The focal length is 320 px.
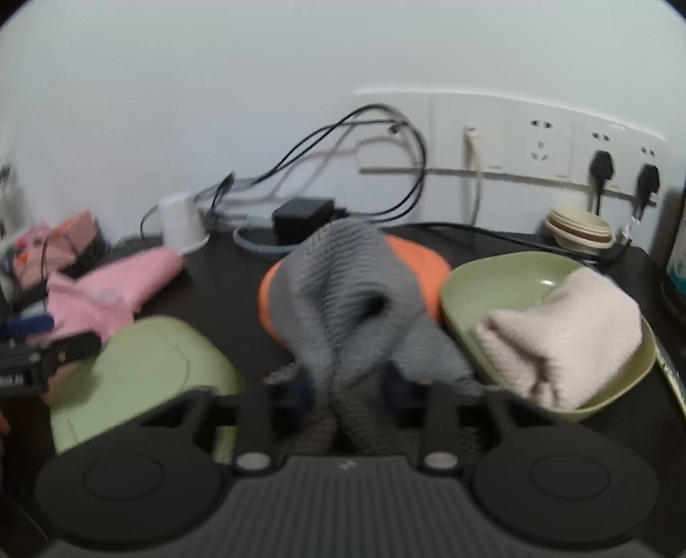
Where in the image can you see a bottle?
[678, 258]

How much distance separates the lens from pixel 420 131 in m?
0.305

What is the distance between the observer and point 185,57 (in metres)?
0.298

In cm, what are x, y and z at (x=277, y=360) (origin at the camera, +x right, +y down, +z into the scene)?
(-4.7, 4.4, 20.8)

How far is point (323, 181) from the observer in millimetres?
370

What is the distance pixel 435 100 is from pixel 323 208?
174 mm

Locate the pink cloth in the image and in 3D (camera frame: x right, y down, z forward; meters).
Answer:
(116, 292), at (-0.223, -0.003, 0.249)

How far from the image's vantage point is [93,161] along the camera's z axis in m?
0.419

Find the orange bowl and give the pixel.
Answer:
[425,266]

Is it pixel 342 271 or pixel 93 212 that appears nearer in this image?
pixel 342 271

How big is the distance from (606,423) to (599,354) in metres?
0.049

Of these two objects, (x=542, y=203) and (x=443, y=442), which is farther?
(x=542, y=203)

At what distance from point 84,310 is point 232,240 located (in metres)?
0.210

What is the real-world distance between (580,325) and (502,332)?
0.046m

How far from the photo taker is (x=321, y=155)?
0.352m

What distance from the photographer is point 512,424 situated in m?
0.064

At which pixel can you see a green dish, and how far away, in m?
(515, 275), 0.224 m

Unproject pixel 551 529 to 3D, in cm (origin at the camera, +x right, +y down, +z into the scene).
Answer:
(3.2, 3.7, 3.2)

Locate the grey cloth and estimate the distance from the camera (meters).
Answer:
(343, 292), 0.135 meters

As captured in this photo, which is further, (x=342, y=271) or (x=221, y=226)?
(x=221, y=226)

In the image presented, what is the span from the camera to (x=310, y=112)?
324mm

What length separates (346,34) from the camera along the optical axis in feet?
0.854

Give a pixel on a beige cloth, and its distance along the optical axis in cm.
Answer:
[566,331], 13.4 cm
